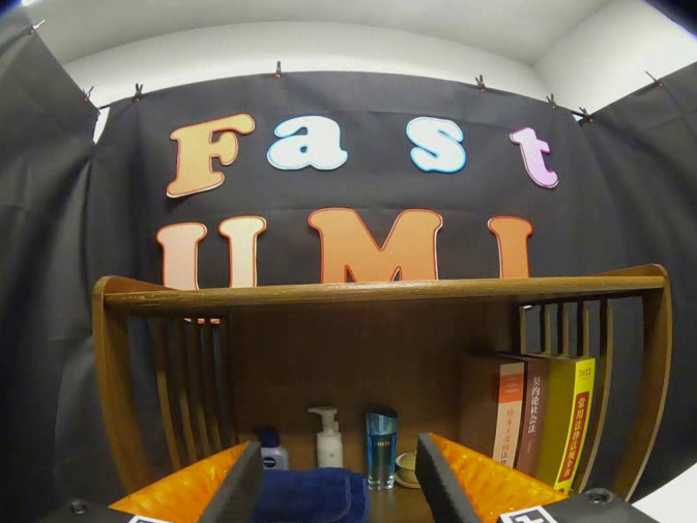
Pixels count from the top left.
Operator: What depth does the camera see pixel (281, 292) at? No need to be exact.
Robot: 232mm.
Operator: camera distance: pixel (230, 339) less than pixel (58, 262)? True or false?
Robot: True.
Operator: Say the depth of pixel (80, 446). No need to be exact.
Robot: 550mm.
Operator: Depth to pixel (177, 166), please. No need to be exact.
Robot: 918mm.
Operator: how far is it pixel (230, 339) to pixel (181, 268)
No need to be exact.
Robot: 408mm.
